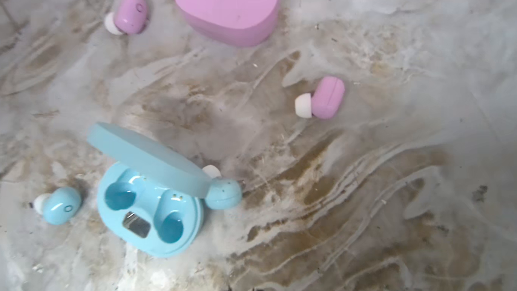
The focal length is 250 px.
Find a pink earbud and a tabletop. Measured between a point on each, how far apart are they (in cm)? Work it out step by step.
Pink earbud: pixel (131, 13), depth: about 15.0 cm
Tabletop: pixel (434, 249), depth: about 13.1 cm
Offset in the image plane: about 20.6 cm
Depth offset = 15.0 - 13.1 = 1.9 cm
Distance = sqrt(offset in the image plane^2 + depth offset^2) = sqrt(20.6^2 + 1.9^2) = 20.7 cm
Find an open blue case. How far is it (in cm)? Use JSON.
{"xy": [144, 218], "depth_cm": 13.1}
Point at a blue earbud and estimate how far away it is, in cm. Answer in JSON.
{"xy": [60, 205], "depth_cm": 14.3}
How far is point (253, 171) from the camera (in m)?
0.145
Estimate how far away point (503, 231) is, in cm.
12.8
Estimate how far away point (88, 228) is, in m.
0.154
